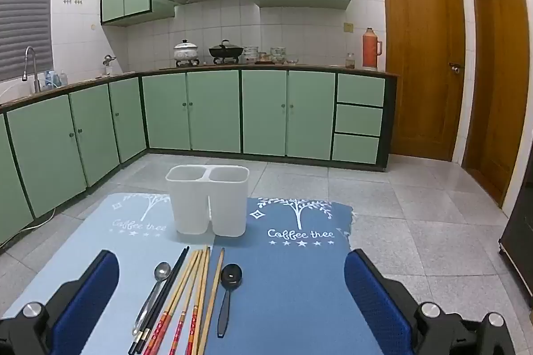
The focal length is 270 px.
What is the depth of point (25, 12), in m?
1.411
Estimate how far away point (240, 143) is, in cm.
226.5
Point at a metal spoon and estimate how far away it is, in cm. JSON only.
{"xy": [163, 270], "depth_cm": 43.6}
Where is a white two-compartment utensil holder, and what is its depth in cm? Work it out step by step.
Position in the image: (200, 190)
Edge pixels: (170, 197), (246, 202)
Apparent size = sqrt((246 - 170)**2 + (202 - 197)**2) = 76 px
Real size ~ 14.2 cm
Distance from the camera = focal length * real size / apparent size = 270 * 14.2 / 76 = 50.4 cm
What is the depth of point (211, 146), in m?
2.362
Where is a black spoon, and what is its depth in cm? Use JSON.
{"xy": [232, 272], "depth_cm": 42.5}
